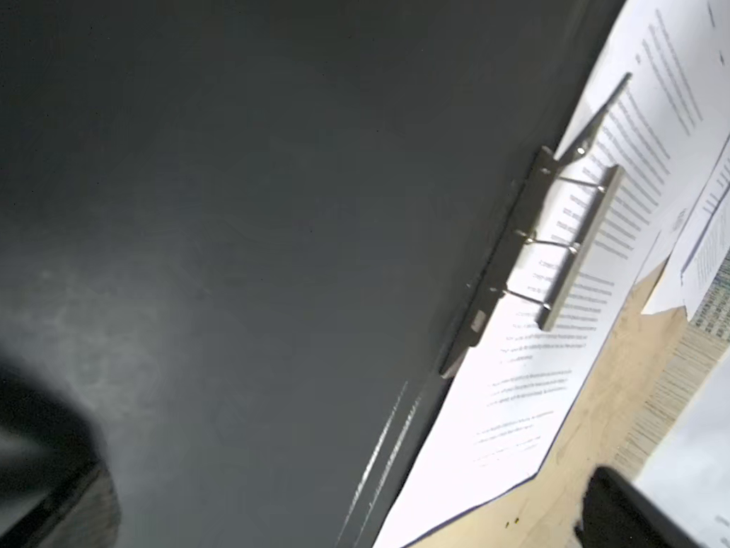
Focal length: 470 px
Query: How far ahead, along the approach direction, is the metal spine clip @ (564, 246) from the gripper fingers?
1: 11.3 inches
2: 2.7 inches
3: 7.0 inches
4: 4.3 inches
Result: 4: 4.3 inches
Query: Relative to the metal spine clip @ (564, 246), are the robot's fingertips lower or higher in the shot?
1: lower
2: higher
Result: 1: lower
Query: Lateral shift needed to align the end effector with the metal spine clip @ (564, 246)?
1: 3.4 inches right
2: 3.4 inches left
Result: 1: 3.4 inches right
